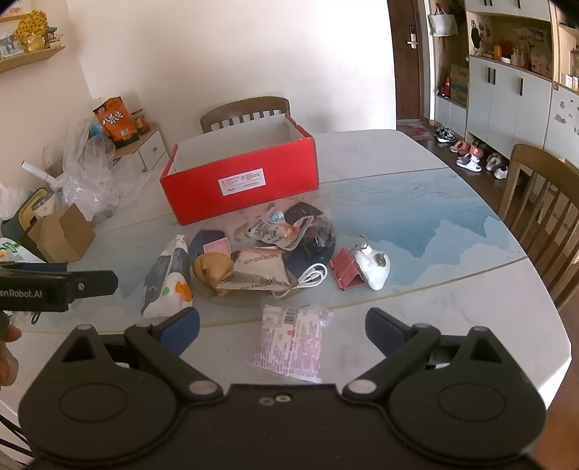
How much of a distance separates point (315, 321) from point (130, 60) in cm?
150.0

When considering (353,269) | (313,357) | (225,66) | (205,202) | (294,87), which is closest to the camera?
(313,357)

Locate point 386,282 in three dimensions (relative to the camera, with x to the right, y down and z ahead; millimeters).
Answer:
(131, 45, 325)

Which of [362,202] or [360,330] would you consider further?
[362,202]

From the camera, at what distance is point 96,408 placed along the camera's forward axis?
0.041 meters

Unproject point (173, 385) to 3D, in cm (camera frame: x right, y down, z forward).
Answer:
(-2.7, 3.4, 5.6)

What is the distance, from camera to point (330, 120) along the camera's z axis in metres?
1.315

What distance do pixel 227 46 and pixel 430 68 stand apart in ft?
8.050

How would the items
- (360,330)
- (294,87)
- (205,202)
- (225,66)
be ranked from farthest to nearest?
1. (294,87)
2. (225,66)
3. (205,202)
4. (360,330)

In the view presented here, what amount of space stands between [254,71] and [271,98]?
0.172 m

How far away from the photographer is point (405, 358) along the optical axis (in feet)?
0.222

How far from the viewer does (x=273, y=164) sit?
0.456 m

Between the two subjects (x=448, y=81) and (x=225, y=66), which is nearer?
(x=225, y=66)

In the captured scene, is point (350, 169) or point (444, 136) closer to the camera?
point (350, 169)

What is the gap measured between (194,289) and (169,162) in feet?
0.931

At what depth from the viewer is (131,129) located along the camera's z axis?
3.512 feet

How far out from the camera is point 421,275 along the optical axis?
0.322m

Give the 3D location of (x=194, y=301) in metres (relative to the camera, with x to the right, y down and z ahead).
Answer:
(-0.123, 0.074, 0.356)

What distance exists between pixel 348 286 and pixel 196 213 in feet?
1.028

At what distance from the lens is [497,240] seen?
1.099 ft

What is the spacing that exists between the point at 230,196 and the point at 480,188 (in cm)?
203.5

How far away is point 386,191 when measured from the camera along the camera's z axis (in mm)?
475

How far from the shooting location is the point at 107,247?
504 millimetres
